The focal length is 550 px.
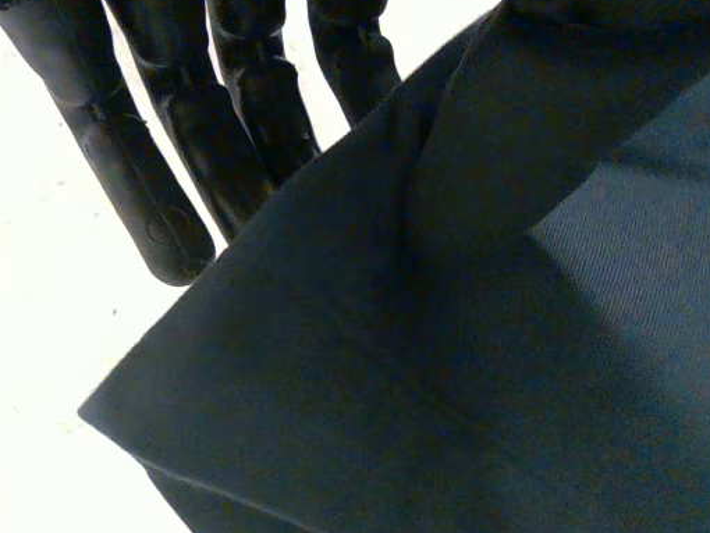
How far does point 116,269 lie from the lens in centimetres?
65.2

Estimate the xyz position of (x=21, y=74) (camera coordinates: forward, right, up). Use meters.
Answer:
(0.577, -0.365, 0.211)

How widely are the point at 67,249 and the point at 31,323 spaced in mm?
96

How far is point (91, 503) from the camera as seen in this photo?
1.616 feet

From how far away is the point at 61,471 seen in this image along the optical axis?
578 millimetres

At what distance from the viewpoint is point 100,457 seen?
56.3 cm

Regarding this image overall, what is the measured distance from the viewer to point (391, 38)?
0.776m

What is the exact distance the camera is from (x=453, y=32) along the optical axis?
820 mm

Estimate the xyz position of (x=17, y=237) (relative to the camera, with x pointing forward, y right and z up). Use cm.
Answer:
(59.8, -38.4, 3.3)

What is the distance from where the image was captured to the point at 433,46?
810 mm

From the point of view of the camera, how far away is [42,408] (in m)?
0.636

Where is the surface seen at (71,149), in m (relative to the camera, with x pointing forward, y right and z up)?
(0.611, -0.326, 0.135)

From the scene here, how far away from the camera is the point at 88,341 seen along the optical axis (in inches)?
25.54
